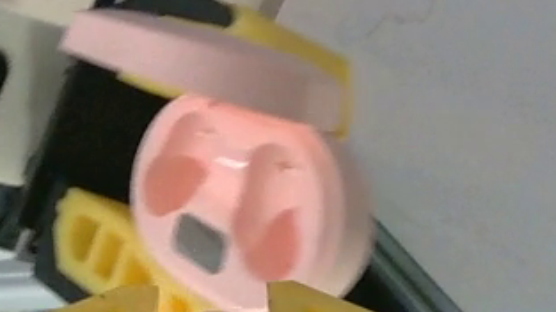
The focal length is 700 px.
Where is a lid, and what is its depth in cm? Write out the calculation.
Location: (174, 54)
Endpoints: (72, 24), (341, 98)
Size in the image = √((341 - 72)² + (98 - 24)²) = 279 px
Physical size ≈ 5.4 cm
Depth = focal length × physical size / size in the image = 700 × 5.4 / 279 = 13.5 cm
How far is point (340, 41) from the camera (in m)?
0.648
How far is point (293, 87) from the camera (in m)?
0.123
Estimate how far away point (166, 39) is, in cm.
12.4
